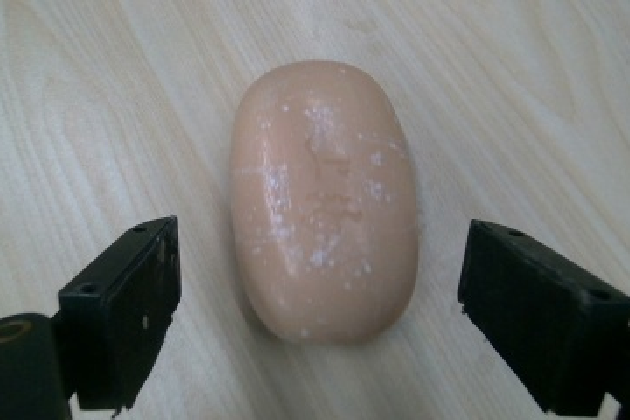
grip width for the oval peach soap bar (cm) = 5.6
the oval peach soap bar distance from viewpoint (cm) = 10.9
est. length of the oval peach soap bar (cm) = 8.8
